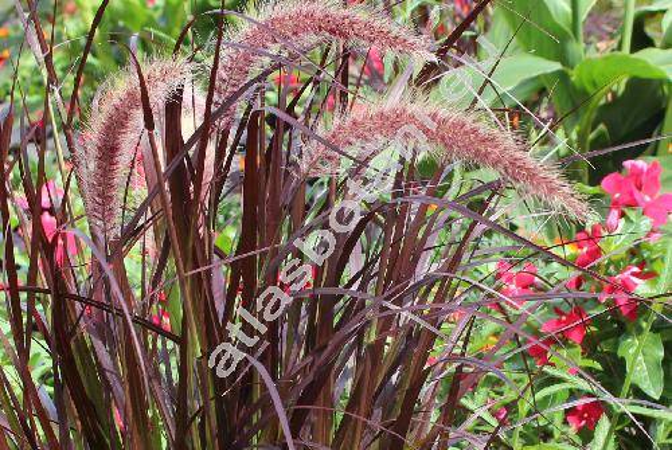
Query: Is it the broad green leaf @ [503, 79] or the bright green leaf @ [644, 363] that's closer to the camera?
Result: the bright green leaf
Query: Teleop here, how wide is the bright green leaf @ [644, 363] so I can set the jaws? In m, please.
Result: 0.038 m
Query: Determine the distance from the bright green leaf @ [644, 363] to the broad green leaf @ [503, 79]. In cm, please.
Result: 66.9 cm
